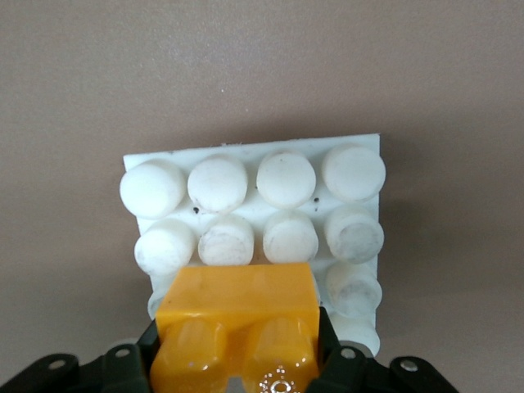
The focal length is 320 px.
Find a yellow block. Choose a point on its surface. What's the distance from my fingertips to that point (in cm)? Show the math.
Where the fingertips would meet: pixel (244, 320), depth ~ 16.4 cm
Yellow block: pixel (244, 321), depth ~ 12.0 cm
Ahead = object depth - fingertip depth = 12.0 - 16.4 = -4.4 cm
Right of the fingertips ~ 0.3 cm
Down from the fingertips ~ -1.6 cm
Total distance = sqrt(ahead**2 + right**2 + down**2) = sqrt((-4.4)**2 + 0.3**2 + (-1.6)**2) = 4.7 cm
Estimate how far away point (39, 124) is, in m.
0.160
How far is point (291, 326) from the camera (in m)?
0.116
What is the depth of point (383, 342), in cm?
20.3
